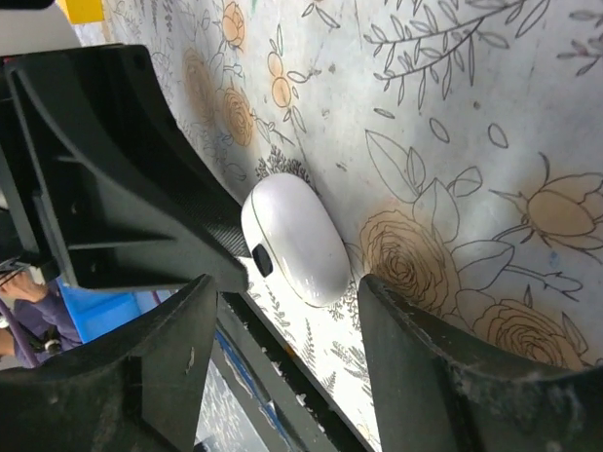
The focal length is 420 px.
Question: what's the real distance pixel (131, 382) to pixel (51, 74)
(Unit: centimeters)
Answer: About 13.7 cm

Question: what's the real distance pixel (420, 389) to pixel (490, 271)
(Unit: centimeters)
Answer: About 4.5 cm

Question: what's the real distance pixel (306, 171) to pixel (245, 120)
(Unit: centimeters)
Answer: About 4.5 cm

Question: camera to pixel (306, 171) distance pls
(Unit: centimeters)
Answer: About 16.2 cm

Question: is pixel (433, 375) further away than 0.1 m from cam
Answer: No

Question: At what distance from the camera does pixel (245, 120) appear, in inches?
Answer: About 7.4 in

